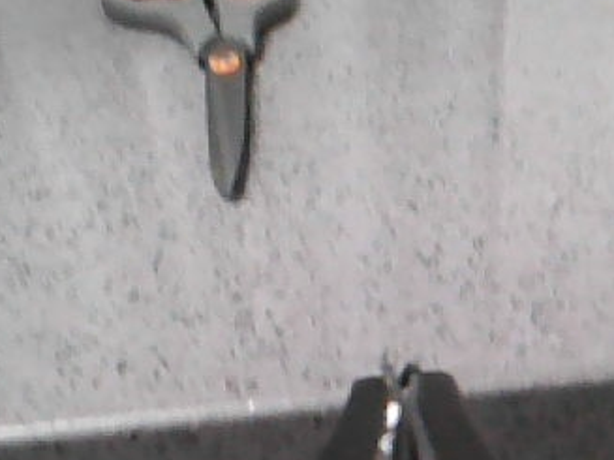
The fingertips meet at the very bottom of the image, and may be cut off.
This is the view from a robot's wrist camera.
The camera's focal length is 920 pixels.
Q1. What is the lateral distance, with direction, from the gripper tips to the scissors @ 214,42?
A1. Left 7.1 centimetres

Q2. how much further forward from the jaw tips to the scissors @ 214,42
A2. 25.6 centimetres

